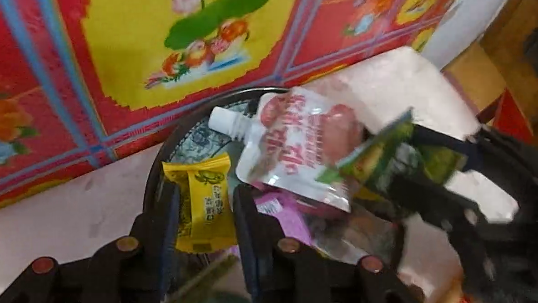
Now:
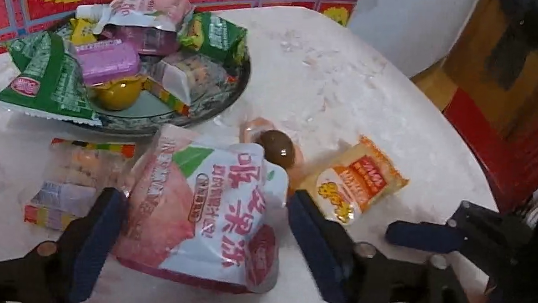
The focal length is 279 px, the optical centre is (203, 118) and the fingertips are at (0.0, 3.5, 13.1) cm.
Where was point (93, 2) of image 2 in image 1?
[204, 97]
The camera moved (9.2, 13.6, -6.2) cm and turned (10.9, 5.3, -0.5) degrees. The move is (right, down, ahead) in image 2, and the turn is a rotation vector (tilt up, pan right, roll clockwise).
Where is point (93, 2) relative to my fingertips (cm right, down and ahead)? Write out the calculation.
In image 1: (204, 97)
Lens distortion: too large to triangulate
Depth by eye ≈ 24.5 cm
Right of the camera ≈ -10.9 cm
Down from the camera ≈ -11.6 cm
Offset = (right, down, depth) - fingertips = (-10.9, -11.6, 24.5) - (0.0, 3.5, 13.1) = (-10.9, -15.1, 11.4) cm
Between the fingers? no
